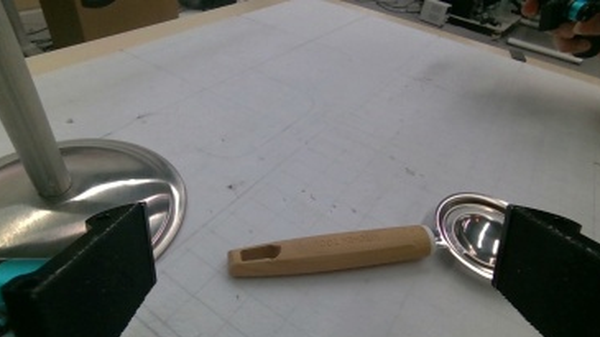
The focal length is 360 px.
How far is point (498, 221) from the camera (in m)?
0.248
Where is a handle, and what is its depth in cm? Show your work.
Pixel: (329, 252)
Edges: (230, 264), (432, 240)
Span in the image = √((432 − 230)² + (264 − 240)²) = 203 px
Real span ≈ 12.3 cm
Distance from the camera = focal length × real span ÷ span in the image = 360 × 12.3 ÷ 203 = 21.8 cm
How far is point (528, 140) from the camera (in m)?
0.358
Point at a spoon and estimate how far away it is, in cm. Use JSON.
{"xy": [470, 212], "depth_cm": 24.9}
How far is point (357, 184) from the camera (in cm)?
27.6
